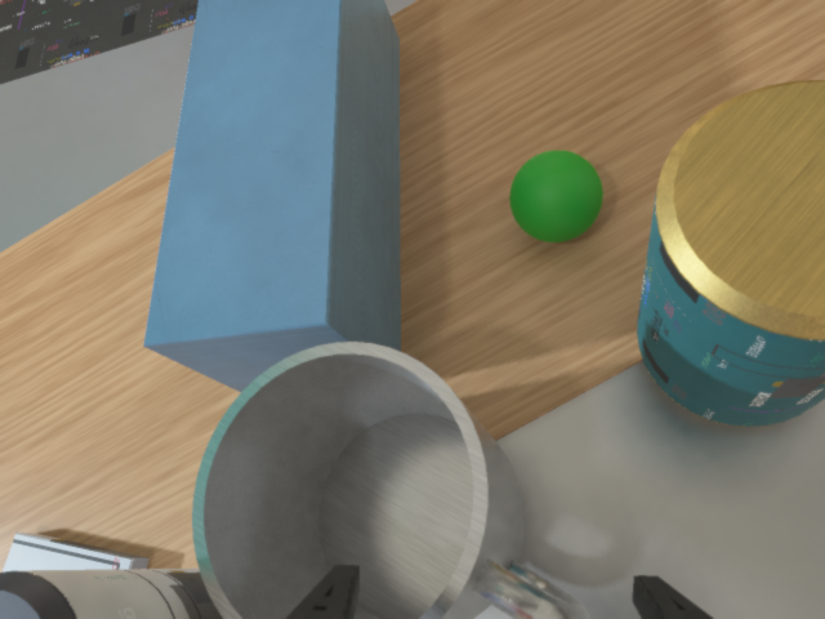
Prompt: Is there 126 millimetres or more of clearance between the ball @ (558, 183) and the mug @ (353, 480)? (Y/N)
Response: N

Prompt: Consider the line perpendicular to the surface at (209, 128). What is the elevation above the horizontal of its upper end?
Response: 90 degrees

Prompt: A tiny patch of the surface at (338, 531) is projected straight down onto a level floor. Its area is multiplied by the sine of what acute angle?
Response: 90 degrees

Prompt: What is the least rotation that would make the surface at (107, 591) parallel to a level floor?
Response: 90 degrees

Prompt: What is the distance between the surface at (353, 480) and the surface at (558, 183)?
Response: 149 millimetres

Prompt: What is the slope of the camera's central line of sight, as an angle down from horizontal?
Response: 63 degrees

